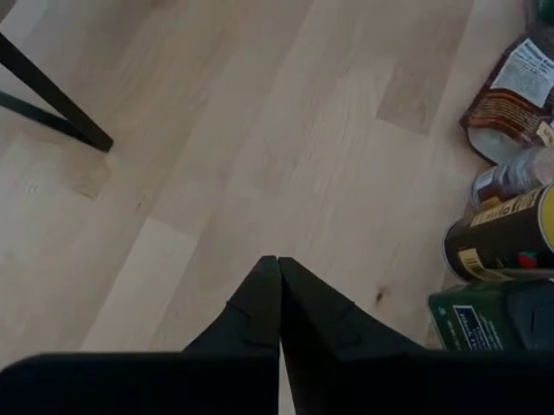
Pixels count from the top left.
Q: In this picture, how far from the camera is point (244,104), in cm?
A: 30.2
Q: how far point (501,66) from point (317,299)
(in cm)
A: 31.6
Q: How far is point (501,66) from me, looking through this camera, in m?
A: 0.311
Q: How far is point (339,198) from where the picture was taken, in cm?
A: 28.7
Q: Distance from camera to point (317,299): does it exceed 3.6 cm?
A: yes
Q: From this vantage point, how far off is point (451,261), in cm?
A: 27.1
